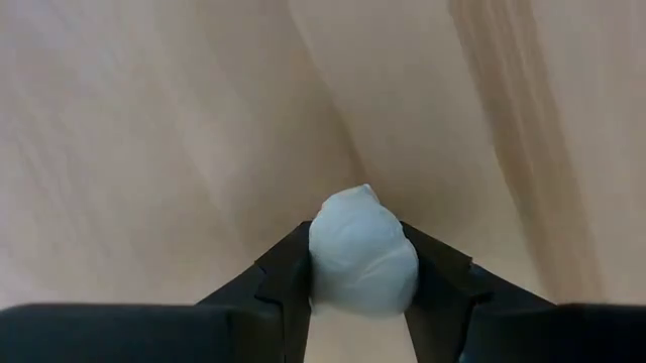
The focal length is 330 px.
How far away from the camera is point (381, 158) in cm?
10.4

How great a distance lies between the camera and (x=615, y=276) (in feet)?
0.385

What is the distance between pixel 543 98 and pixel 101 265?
0.151 meters

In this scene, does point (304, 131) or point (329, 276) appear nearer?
point (329, 276)

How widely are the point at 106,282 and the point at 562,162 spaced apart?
0.154m

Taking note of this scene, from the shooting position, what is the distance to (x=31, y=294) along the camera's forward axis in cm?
10.0

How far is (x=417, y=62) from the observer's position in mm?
101

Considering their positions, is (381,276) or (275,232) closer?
(381,276)

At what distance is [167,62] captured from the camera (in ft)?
0.310

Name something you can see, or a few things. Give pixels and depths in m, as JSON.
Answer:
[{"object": "whitish garlic bulb", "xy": [362, 264], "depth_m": 0.079}]

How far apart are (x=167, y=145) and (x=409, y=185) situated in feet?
0.249

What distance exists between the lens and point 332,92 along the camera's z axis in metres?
0.100

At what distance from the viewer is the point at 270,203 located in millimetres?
103

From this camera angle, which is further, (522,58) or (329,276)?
(522,58)

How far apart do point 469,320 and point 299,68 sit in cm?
7.9

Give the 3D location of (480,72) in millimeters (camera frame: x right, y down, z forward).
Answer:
(49, -36, 103)

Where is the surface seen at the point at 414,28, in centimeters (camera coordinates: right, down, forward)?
(2.7, -4.8, 9.9)

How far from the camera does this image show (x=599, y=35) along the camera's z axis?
10.5cm
